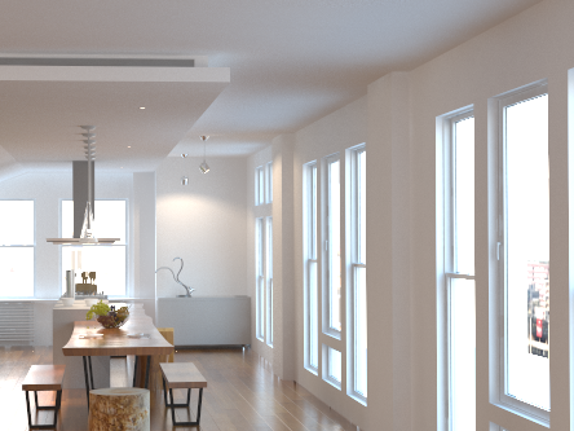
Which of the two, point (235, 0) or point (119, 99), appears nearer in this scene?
point (235, 0)

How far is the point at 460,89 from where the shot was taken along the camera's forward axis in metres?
6.90

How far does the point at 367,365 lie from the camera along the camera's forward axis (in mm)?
9212

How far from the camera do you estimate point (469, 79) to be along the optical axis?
6.73 meters

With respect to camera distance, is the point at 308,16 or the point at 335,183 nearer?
the point at 308,16

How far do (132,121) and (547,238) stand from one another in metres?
4.44

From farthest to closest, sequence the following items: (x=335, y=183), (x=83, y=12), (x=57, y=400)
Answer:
(x=335, y=183)
(x=57, y=400)
(x=83, y=12)

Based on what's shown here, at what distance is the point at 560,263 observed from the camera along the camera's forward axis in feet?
17.9

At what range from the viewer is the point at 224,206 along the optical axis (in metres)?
16.5

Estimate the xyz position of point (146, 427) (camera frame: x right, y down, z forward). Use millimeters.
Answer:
(-1059, 1602, 8585)

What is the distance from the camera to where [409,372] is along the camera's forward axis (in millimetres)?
7970

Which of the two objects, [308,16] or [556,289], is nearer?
[556,289]

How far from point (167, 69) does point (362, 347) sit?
144 inches

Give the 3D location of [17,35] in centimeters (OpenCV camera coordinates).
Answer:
(-151, -101, 634)

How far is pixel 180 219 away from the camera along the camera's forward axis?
1635cm

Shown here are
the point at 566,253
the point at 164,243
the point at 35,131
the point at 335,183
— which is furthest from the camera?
the point at 164,243

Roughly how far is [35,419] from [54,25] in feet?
15.5

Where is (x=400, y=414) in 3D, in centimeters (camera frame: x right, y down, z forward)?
(77, 137, 795)

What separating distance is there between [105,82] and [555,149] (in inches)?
111

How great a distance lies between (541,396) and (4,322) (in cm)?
1178

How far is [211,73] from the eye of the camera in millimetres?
7033

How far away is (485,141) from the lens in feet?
21.2

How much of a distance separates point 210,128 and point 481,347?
236 inches
